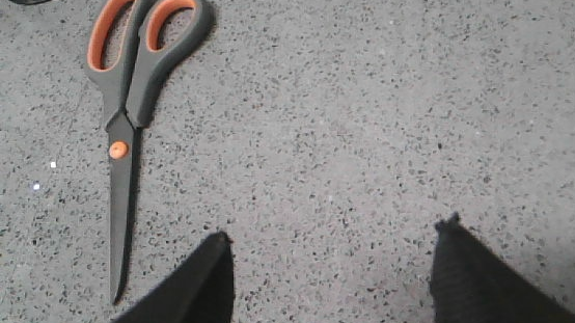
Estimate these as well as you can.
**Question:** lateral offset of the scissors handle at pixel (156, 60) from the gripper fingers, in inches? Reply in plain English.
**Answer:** Lining my fingers up with the scissors handle at pixel (156, 60) takes a sideways move of 4.1 in to the left.

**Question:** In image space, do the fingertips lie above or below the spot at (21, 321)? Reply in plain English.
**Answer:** The fingertips appear above the spot at (21, 321) in the photo.

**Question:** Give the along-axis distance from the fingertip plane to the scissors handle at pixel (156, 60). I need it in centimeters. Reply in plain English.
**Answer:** The axial distance from the jaws to the scissors handle at pixel (156, 60) is 20.1 cm.

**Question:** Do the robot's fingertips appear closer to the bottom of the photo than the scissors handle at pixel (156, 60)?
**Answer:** Yes.

